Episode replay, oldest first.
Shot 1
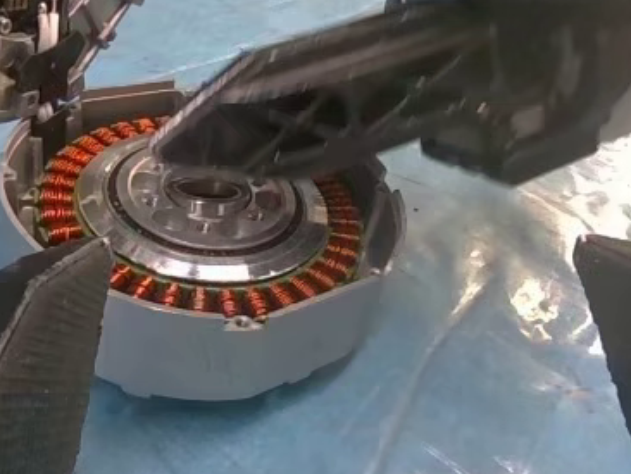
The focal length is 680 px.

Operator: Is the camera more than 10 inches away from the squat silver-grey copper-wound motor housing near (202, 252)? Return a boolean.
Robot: false
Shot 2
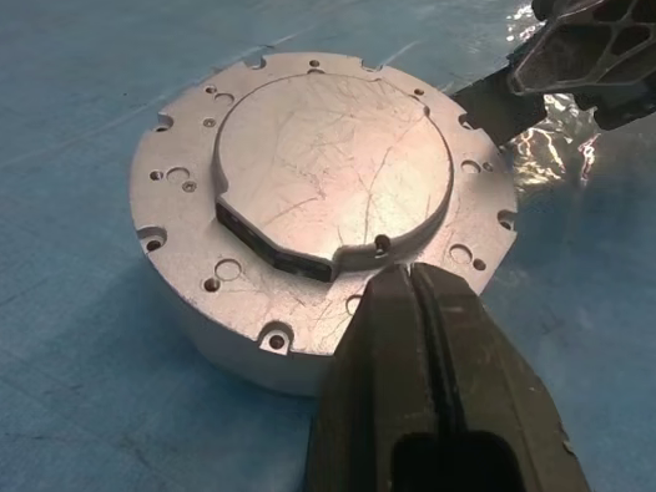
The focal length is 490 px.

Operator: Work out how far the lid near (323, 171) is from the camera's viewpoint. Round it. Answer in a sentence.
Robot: The lid near (323, 171) sits about 4 inches away.
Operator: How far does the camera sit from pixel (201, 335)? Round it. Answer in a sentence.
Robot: Pixel (201, 335) sits about 4 inches away.
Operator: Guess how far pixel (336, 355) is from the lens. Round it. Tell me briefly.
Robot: About 3 inches from the camera.
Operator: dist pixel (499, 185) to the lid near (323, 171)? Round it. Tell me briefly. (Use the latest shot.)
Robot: About 2 inches.
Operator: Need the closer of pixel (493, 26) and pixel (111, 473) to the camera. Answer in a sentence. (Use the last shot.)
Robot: Pixel (111, 473) is closer to the camera.
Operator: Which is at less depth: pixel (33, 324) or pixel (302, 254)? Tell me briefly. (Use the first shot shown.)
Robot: Pixel (33, 324).
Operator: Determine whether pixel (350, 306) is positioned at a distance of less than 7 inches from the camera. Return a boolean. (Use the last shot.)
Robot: true
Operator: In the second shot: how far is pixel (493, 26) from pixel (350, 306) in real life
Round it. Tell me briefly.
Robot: About 11 inches, straight-line.
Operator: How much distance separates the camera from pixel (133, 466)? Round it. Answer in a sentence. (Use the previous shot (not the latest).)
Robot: Its depth is about 6 inches.
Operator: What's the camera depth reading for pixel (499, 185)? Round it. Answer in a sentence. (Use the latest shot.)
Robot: I'd say 5 inches.
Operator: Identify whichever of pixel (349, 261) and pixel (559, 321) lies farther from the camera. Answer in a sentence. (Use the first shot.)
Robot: Pixel (559, 321) is the more distant one.
